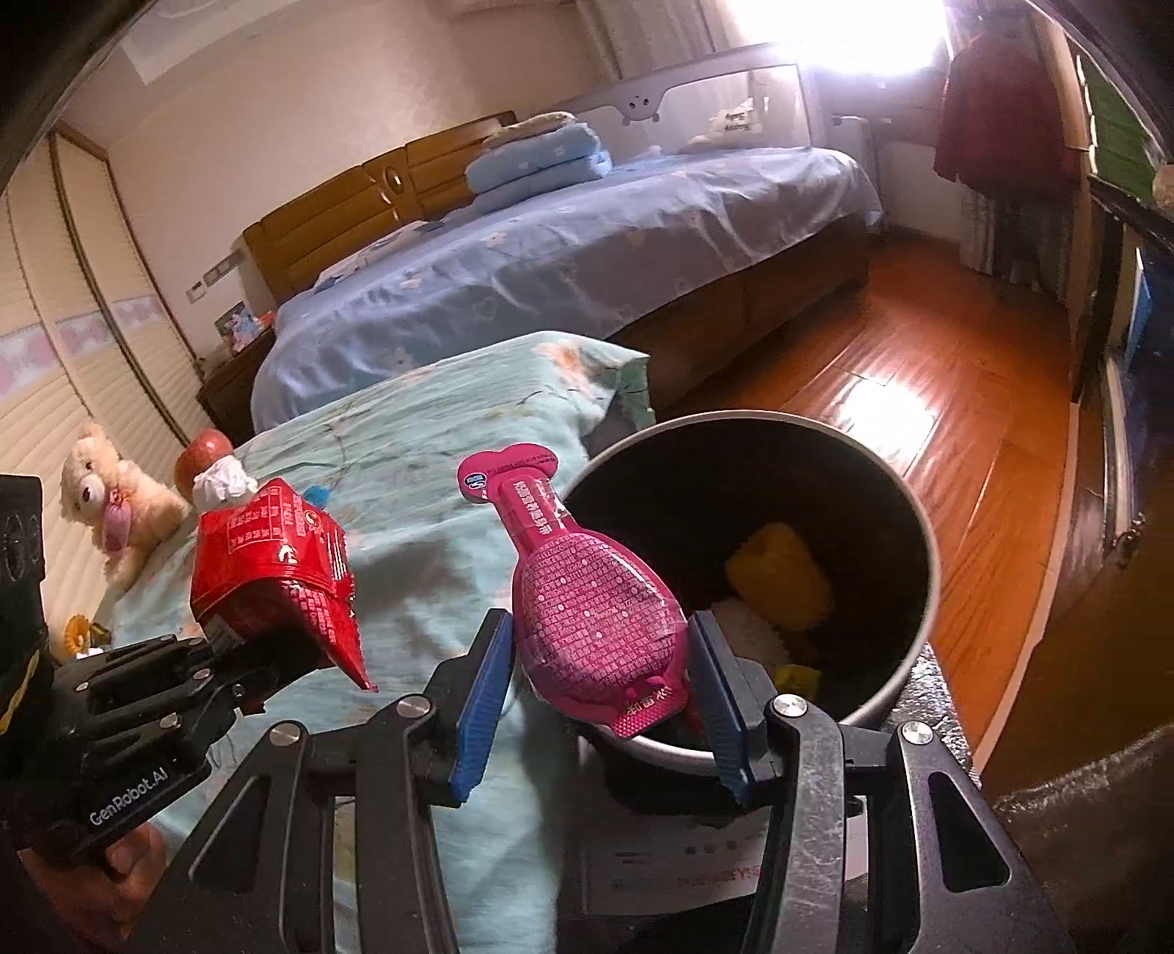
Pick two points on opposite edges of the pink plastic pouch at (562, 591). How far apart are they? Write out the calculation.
Physical size: about 3.8 cm
Edge pixels: (513, 611), (640, 560)
Apparent size = sqrt((640 - 513)^2 + (611 - 560)^2) = 137 px
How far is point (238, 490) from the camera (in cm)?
33.3
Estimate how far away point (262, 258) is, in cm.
163.0
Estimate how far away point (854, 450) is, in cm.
22.3
